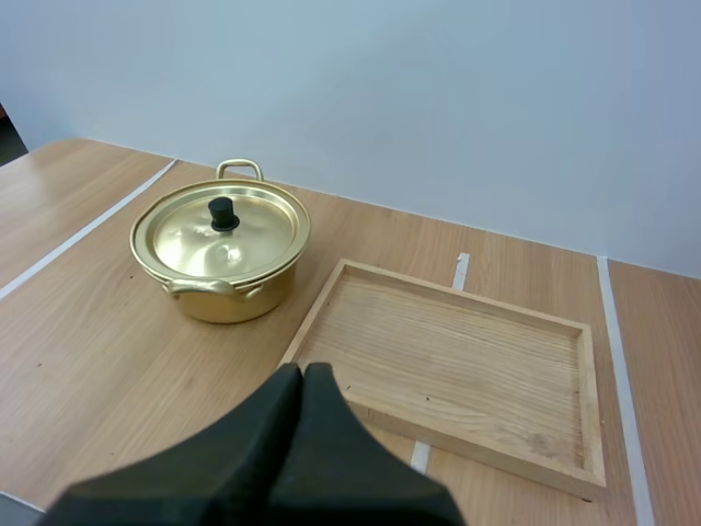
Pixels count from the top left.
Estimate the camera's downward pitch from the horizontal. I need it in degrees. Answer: 45 degrees
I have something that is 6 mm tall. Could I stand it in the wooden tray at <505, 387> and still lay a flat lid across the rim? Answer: Yes
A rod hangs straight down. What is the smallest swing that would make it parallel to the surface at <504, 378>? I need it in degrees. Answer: 90 degrees
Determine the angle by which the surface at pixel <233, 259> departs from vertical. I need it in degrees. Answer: 87 degrees
